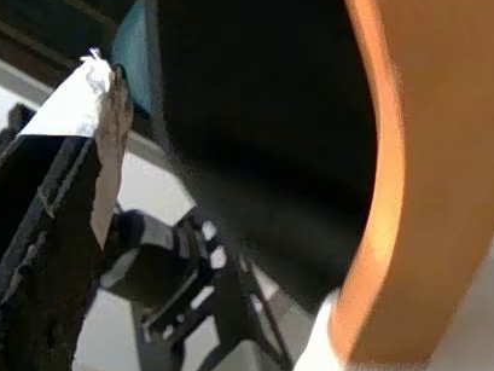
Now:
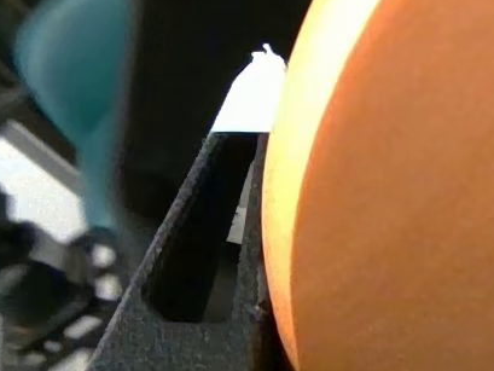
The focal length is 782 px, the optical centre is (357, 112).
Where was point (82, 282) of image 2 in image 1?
[194, 256]
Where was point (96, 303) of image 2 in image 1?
[208, 274]
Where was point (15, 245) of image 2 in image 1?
[124, 233]
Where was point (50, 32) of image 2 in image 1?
[140, 40]
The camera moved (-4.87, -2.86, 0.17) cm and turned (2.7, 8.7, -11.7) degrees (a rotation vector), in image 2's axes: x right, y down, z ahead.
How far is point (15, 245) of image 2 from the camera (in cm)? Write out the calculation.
In image 1: (124, 233)
Lens distortion: small
With the camera's turn undone = (124, 233) rotated by (-2.7, -8.7, 11.7) degrees = (-40, 214)
Parallax in x = -40 - 15 = -55 px
Pixels from centre = -40 - 357 = -397 px
Depth = (focal length * move right - pixels from centre * move ahead) / parallax = (782 * (-4.87) - (-397) * 0.17) / (-55) = (-3808.34 - (-67.49)) / (-55) = -3740.85 / (-55) = 68.0 cm
